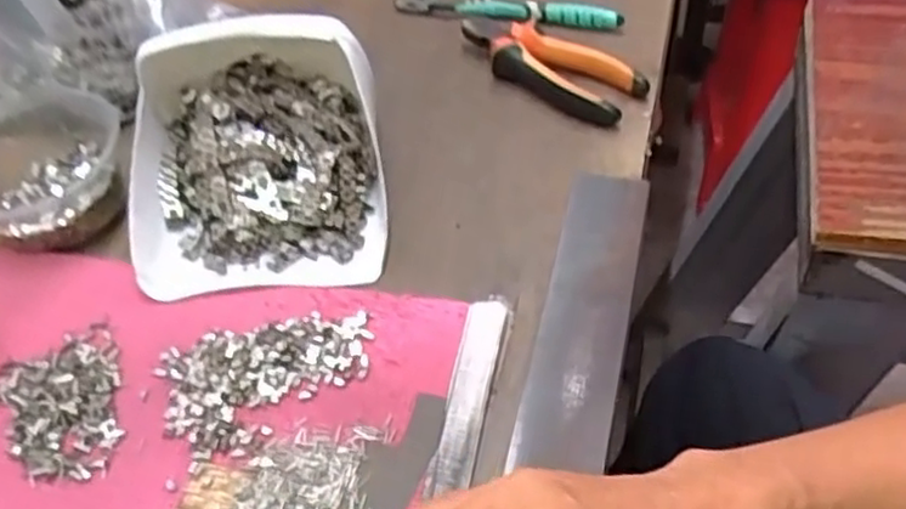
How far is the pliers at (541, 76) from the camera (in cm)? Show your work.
Opposite edges: (461, 30), (619, 110)
True size across the line of sight ≈ 13.2 cm
Size in pixels = √((619 - 461)² + (110 - 30)²) = 177 px
Focal length ≈ 820 px
Depth = focal length × true size / size in pixels = 820 × 13.2 / 177 = 61.2 cm
